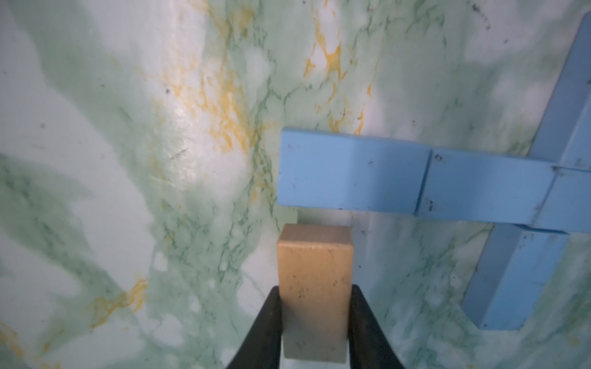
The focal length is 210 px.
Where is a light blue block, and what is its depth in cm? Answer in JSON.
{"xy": [479, 186], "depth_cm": 9.1}
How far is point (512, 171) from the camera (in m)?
0.091
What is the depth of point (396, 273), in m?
0.121
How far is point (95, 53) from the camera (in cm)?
7.7
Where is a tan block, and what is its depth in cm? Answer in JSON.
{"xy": [315, 249], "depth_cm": 7.6}
